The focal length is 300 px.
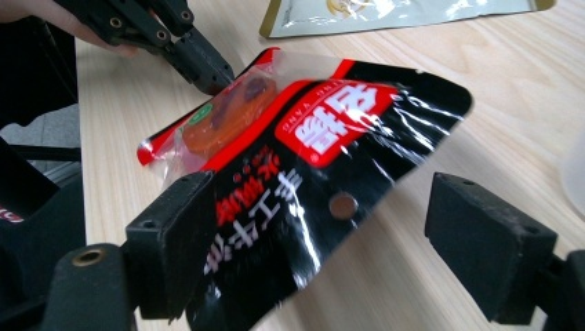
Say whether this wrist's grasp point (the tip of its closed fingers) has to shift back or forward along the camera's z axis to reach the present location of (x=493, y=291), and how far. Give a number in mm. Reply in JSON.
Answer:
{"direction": "back", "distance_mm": 45}

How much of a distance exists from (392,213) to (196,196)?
9.3 cm

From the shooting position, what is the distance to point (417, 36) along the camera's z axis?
187 millimetres

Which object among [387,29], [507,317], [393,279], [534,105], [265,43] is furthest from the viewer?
[265,43]

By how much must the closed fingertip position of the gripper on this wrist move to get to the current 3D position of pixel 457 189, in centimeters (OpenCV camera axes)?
(3.6, 0.0, -3.2)

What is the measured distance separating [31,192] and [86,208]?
270 mm

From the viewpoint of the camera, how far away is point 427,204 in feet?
0.443

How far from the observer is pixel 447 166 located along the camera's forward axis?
14.1cm

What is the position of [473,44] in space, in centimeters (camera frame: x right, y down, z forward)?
(10.5, -7.0, 17.3)

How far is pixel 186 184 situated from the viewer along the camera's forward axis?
85mm

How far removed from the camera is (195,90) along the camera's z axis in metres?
0.215

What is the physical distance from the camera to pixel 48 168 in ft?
3.803

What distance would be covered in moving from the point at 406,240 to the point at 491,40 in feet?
0.425

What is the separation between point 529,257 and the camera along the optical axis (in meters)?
0.060

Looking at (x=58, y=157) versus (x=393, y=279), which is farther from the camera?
(x=58, y=157)

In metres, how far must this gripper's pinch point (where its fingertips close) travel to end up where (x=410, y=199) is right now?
0.053

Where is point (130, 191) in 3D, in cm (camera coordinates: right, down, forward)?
(-10.0, 1.6, 18.4)

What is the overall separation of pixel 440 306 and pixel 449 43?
14.7 cm

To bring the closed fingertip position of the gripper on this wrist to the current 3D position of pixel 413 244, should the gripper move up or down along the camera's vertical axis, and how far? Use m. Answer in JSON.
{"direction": "down", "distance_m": 0.027}

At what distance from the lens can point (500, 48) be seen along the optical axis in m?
0.166

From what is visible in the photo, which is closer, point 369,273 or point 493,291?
point 493,291

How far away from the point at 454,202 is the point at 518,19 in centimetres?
15.8

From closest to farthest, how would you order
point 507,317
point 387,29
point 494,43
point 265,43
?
point 507,317, point 494,43, point 387,29, point 265,43

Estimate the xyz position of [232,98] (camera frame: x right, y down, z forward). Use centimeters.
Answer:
(-3.2, -3.5, 15.9)

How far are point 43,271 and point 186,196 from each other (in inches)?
8.87

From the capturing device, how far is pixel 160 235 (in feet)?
0.204

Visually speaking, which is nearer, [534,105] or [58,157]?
[534,105]
